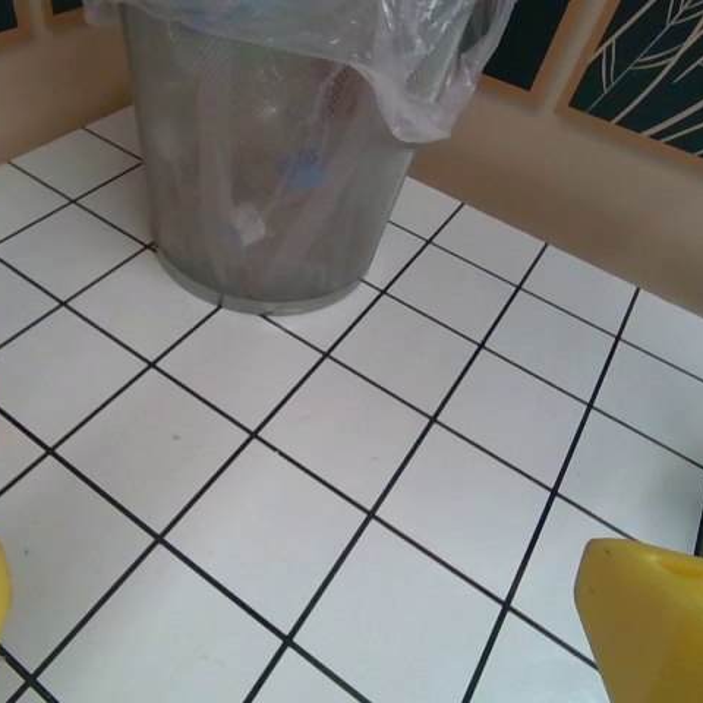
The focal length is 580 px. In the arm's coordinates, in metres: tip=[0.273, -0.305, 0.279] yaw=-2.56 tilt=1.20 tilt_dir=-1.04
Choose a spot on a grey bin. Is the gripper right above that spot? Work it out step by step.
Grey bin: pixel (276, 164)
Going straight down, the gripper lands: below the picture
Offset right in the picture ≈ 0.005 m
Offset up in the picture ≈ 0.308 m
Picture right, in the arm's axes = (cos(yaw), sin(yaw)) = (cos(-2.56), sin(-2.56)) = (-0.836, -0.549)
Picture up, in the arm's axes = (-sin(yaw), cos(yaw)) = (0.549, -0.836)
Move = offset right * picture right + offset up * picture up = 0.005 * (-0.836, -0.549) + 0.308 * (0.549, -0.836) = (0.165, -0.260) m
Target = tip + move = (0.273, -0.305) + (0.165, -0.260) = (0.438, -0.565) m
Length of the move = sqrt(0.165^2 + (-0.260)^2) = 0.308 m
Lined up (within 0.02 m)? 0.308 >= 0.02, so no
